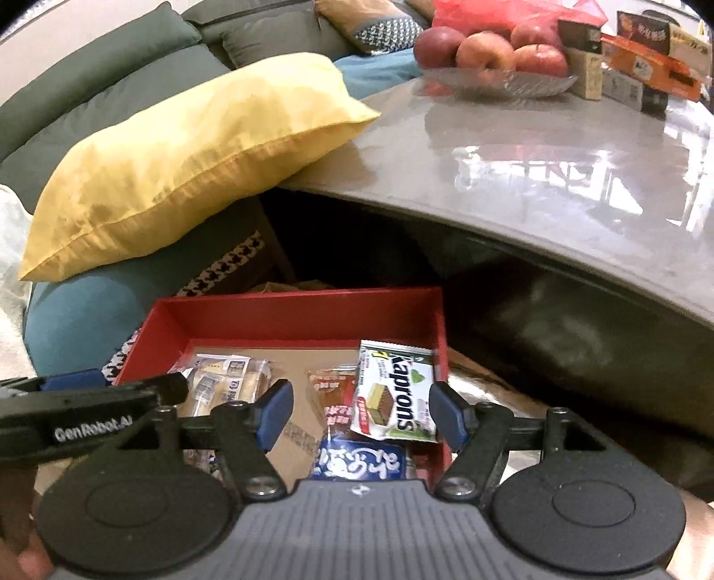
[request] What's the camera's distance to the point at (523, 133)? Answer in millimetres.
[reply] Approximately 253 millimetres
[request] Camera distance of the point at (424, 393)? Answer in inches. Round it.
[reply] Approximately 9 inches
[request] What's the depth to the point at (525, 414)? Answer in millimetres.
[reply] Approximately 255 millimetres
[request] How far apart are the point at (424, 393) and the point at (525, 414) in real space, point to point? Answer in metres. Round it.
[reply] Approximately 0.11 metres
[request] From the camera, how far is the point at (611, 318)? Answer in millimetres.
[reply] Approximately 150 millimetres
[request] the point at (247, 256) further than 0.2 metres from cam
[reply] Yes
